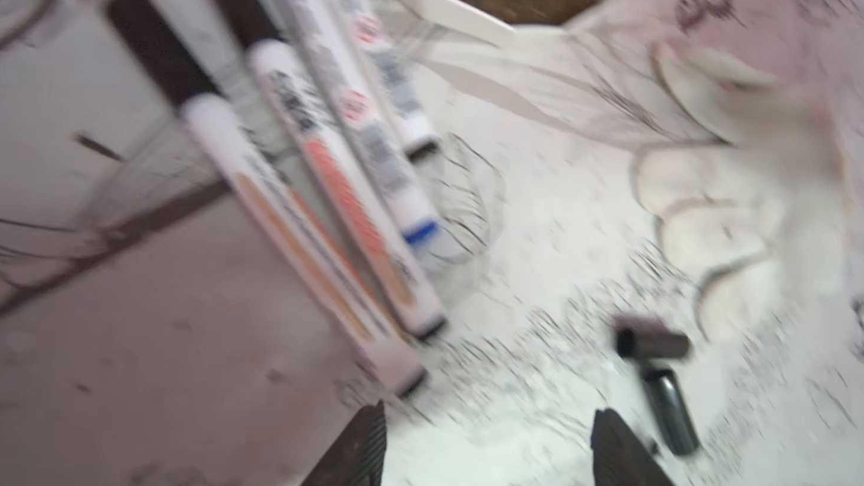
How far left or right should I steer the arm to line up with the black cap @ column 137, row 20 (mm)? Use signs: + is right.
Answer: -98
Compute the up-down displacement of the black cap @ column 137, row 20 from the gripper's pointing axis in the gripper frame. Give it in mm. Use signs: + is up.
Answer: 80
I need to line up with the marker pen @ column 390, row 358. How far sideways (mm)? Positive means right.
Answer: -31
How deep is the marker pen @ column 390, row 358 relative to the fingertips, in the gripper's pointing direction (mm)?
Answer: 34
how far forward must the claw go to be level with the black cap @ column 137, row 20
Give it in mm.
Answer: 63
